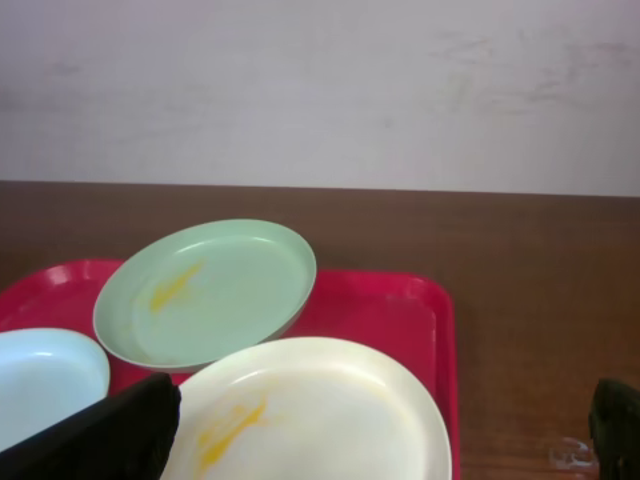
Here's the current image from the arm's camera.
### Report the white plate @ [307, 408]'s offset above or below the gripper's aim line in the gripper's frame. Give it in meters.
Move the gripper 0.156 m down.

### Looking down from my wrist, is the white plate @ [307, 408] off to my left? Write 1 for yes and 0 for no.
1

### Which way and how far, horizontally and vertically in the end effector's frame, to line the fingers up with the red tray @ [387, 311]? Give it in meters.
Shift 0.003 m right and 0.151 m down.

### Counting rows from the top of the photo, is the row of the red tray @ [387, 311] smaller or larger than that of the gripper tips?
The row number is smaller for the red tray @ [387, 311].

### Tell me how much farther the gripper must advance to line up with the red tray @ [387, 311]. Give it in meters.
0.256 m more.

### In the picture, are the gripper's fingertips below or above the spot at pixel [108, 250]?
The gripper's fingertips appear below the spot at pixel [108, 250] in the picture.

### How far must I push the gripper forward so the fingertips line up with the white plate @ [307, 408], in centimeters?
The white plate @ [307, 408] is 14.7 cm ahead.

